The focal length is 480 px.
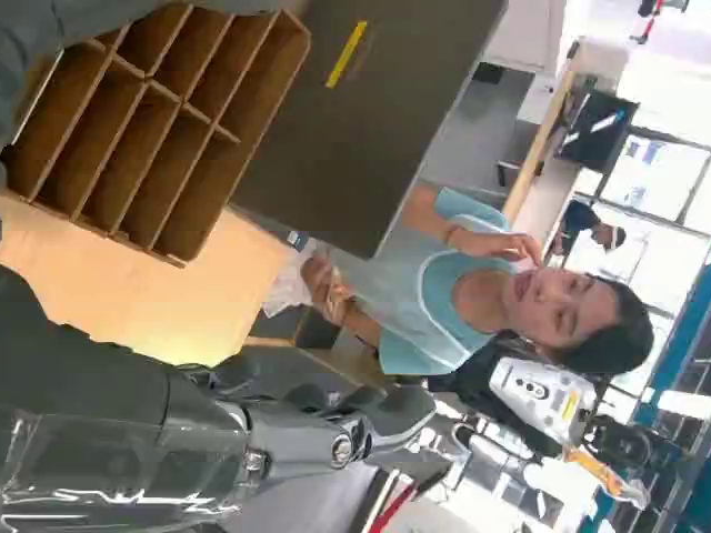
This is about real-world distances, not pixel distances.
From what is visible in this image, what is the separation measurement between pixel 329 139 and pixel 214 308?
1.057ft

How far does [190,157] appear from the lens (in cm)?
32.1

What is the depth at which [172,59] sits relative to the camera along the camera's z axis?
305mm

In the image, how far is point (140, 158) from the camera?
0.31 m

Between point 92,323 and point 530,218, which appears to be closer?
point 92,323

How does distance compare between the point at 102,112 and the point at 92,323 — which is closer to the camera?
the point at 102,112

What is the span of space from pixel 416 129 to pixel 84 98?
22.7 cm

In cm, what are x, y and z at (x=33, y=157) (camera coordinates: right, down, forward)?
(-19.0, -6.5, 27.0)

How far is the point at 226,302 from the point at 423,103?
1.299 feet

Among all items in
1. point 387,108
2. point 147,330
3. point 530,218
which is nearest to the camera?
point 387,108

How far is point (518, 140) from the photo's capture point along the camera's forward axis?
2.90m

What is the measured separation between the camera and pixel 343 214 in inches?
15.43

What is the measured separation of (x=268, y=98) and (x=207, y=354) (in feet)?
1.40

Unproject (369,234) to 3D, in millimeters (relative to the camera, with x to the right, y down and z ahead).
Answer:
(10, -25, 377)

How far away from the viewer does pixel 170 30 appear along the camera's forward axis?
28.6 centimetres

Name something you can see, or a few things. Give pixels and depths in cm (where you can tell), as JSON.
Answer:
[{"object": "tray", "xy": [151, 123], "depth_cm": 30.7}, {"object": "sensor box", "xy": [372, 100]}]

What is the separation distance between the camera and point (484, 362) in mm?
2053

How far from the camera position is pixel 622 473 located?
71.63 inches
